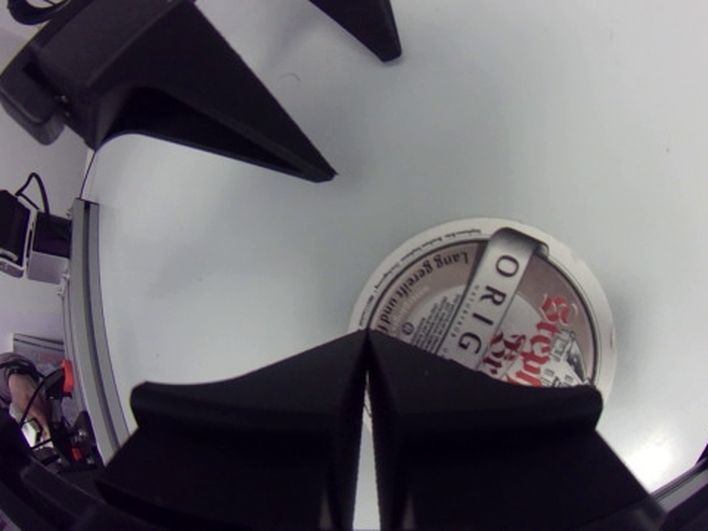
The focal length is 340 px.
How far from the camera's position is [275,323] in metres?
0.158

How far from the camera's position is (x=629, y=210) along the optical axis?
0.086 meters

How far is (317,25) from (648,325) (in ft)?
0.788

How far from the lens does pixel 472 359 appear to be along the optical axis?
109 millimetres

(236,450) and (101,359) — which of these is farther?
(101,359)

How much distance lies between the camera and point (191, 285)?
0.200 meters

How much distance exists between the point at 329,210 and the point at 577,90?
0.395 feet

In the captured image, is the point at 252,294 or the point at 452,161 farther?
the point at 252,294

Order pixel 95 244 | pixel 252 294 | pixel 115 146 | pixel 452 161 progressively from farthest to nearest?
pixel 115 146 > pixel 95 244 > pixel 252 294 > pixel 452 161

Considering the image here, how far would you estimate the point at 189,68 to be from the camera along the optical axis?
0.066 m

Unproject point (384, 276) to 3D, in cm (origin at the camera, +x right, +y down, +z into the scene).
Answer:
(1.2, 0.4, 13.1)

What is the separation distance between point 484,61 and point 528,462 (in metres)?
0.148

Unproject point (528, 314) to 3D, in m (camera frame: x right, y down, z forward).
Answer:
(0.058, 0.017, 0.101)

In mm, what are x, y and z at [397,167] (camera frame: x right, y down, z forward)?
(18, -41, 135)

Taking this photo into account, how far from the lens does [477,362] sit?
10.8 centimetres

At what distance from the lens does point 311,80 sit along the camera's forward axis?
172 millimetres

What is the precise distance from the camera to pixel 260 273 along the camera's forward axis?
0.548ft

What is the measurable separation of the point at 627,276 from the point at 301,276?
0.438ft

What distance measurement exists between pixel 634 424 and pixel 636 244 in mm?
63

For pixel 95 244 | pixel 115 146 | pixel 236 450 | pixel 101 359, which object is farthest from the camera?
pixel 115 146

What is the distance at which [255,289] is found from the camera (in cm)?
16.7

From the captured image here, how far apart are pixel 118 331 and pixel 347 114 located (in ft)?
0.947

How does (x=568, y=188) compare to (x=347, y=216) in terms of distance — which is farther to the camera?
(x=347, y=216)
